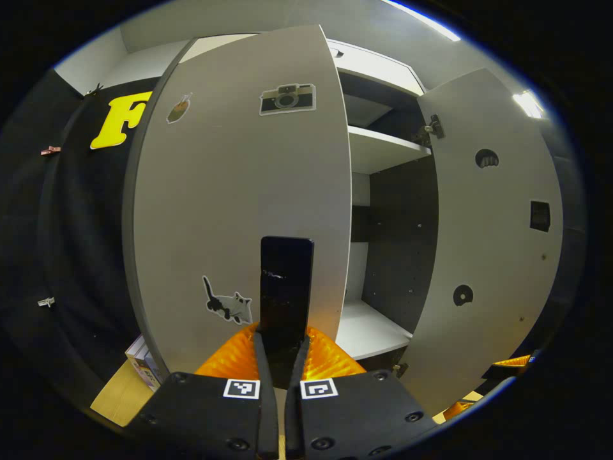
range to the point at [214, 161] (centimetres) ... 13.6
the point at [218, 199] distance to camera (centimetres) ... 13.6
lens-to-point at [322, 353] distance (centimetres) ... 9.6
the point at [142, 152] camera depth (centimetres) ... 13.7
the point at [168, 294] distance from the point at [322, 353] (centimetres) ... 13.6
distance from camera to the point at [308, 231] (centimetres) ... 13.9
